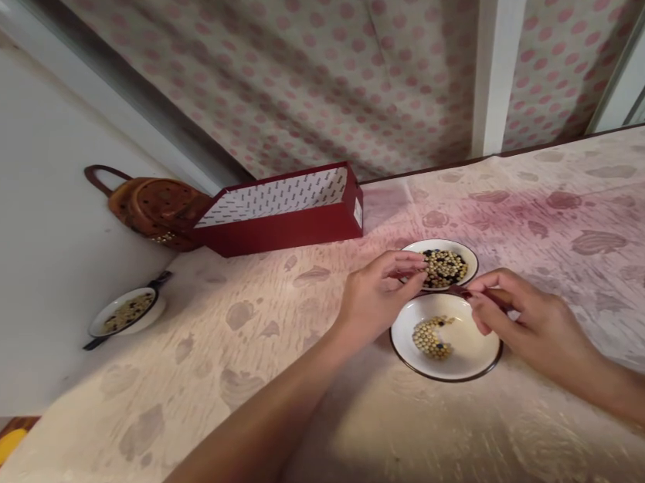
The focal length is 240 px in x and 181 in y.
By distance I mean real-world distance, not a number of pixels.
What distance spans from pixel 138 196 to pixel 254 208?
22.8 cm

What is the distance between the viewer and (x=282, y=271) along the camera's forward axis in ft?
1.565

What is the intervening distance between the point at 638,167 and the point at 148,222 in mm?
962

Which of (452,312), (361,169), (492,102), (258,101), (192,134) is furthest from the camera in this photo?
(192,134)

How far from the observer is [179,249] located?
67.1 cm

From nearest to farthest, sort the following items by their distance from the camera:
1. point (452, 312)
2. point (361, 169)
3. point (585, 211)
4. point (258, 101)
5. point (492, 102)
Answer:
point (452, 312), point (585, 211), point (492, 102), point (258, 101), point (361, 169)

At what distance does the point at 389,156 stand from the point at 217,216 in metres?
0.523

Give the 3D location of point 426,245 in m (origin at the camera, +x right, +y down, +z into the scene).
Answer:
(0.155, 0.007, 0.338)

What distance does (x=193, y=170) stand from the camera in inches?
28.43

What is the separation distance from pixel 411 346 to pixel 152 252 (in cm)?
61.5

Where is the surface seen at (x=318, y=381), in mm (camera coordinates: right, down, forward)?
(-2, 174, 233)

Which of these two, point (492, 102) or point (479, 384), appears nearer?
point (479, 384)

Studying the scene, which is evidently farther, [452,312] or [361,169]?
[361,169]

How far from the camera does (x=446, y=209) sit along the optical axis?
430mm

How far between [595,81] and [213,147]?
42.96 inches

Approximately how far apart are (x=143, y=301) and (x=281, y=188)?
1.328ft

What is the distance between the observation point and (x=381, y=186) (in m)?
0.588

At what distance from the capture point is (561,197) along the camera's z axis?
1.140 feet

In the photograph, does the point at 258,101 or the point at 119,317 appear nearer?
the point at 119,317

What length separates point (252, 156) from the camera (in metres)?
0.773

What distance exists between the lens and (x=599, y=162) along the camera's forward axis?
370mm

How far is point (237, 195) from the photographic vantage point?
65.5 centimetres

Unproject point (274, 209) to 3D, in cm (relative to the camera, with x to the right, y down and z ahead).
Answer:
(-12.0, -11.6, 68.1)
